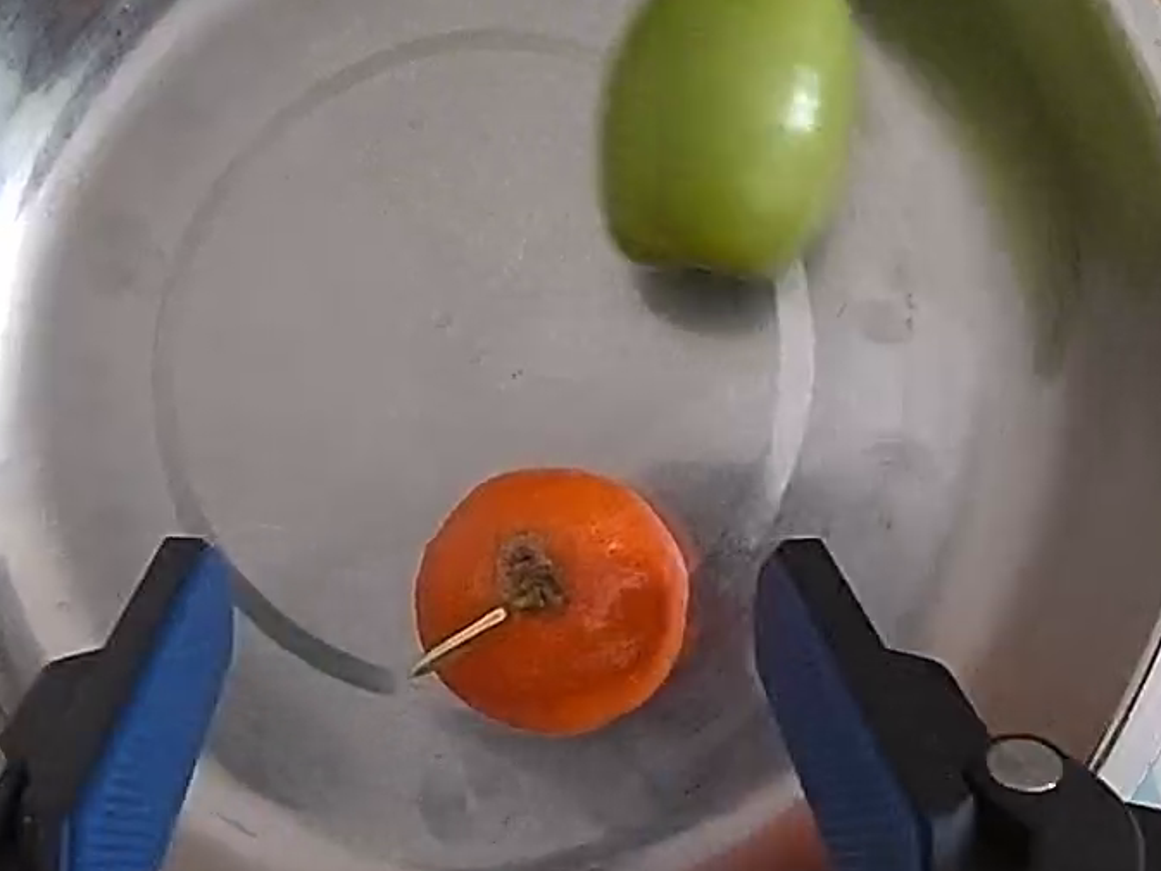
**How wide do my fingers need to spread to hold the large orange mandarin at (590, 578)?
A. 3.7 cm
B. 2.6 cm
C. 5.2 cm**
A

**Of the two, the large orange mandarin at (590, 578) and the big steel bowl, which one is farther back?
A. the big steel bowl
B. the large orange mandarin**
A

